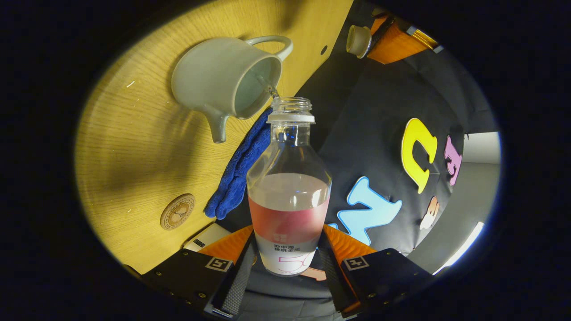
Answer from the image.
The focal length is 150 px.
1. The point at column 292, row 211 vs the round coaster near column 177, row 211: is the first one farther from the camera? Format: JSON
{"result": false}
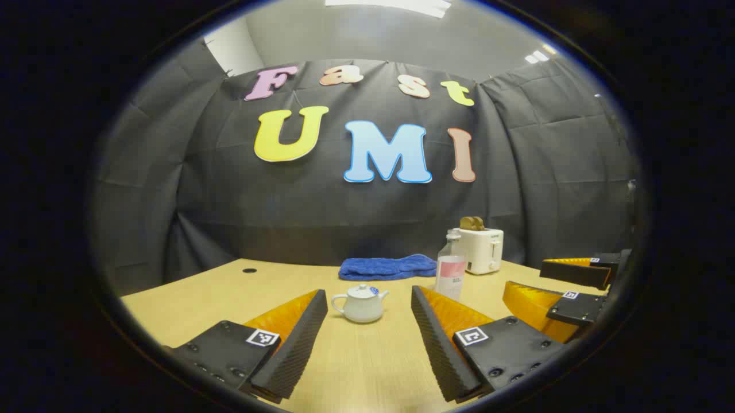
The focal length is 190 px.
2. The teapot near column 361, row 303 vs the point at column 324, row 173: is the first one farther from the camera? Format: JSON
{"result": false}
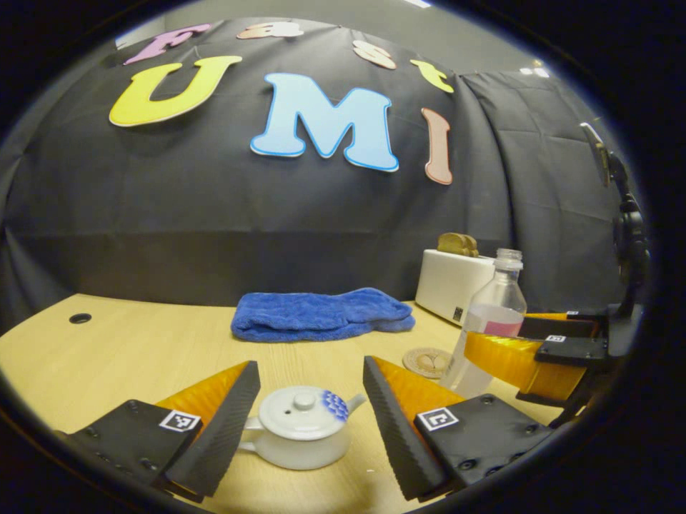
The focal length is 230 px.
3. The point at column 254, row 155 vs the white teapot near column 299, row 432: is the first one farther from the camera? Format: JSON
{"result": true}
